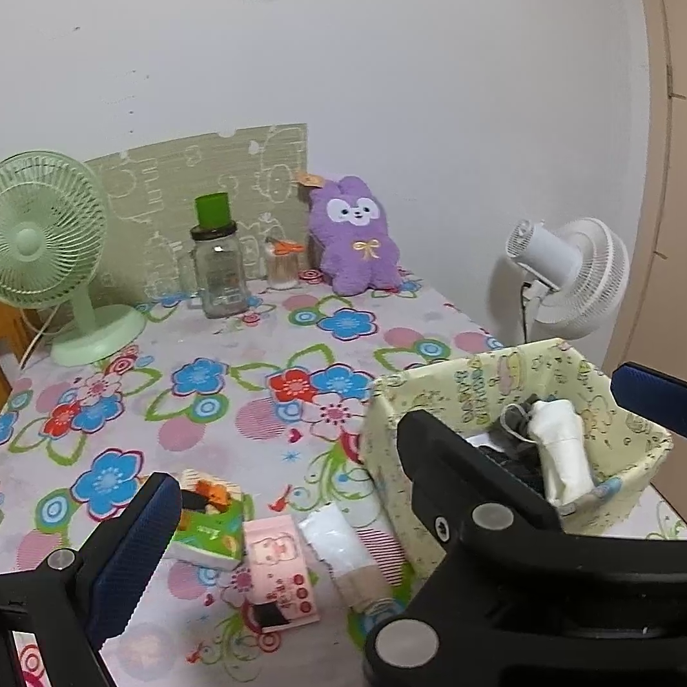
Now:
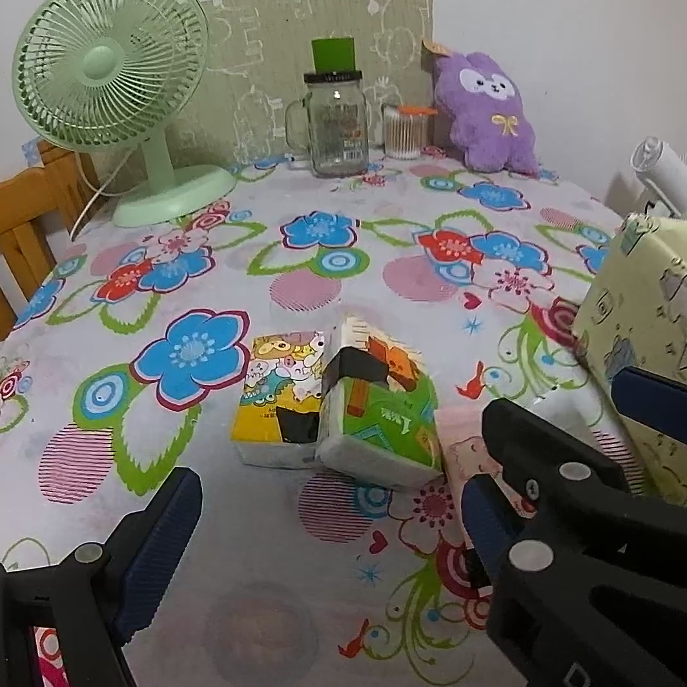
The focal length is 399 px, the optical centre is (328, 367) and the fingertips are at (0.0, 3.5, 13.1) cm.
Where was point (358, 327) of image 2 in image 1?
[191, 475]
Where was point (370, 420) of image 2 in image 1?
[190, 532]
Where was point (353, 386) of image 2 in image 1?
[183, 514]
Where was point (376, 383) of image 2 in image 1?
[197, 511]
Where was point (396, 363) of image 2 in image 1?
[215, 496]
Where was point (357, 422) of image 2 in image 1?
[182, 534]
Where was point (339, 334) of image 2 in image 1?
[180, 481]
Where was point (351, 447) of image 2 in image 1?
[180, 548]
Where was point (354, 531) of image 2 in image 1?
[196, 593]
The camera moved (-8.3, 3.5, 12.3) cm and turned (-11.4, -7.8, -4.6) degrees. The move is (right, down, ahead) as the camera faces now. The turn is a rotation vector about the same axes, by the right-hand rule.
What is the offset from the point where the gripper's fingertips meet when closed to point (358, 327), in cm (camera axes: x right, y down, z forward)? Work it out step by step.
Same point in image 1: (191, 475)
Lens distortion: too large to triangulate
Estimated depth ~ 18.4 cm
Right of the camera = (x - centre x) * depth / focal length = (358 - 328) * 18.4 / 399 = 1.4 cm
Down from the camera = (y - centre y) * depth / focal length = (327 - 367) * 18.4 / 399 = -1.8 cm
Offset = (right, down, depth) - fingertips = (1.4, -1.8, 18.4) - (0.0, 3.5, 13.1) = (1.4, -5.3, 5.3) cm
Would the fingertips close on that exact spot? no
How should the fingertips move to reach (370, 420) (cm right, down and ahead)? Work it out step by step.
Same point in image 1: (190, 532)
Lens distortion: too large to triangulate
Estimated depth ~ 15.1 cm
Right of the camera = (x - centre x) * depth / focal length = (370 - 328) * 15.1 / 399 = 1.6 cm
Down from the camera = (y - centre y) * depth / focal length = (420 - 367) * 15.1 / 399 = 2.0 cm
Offset = (right, down, depth) - fingertips = (1.6, 2.0, 15.1) - (0.0, 3.5, 13.1) = (1.6, -1.5, 2.0) cm
Would the fingertips close on that exact spot? no
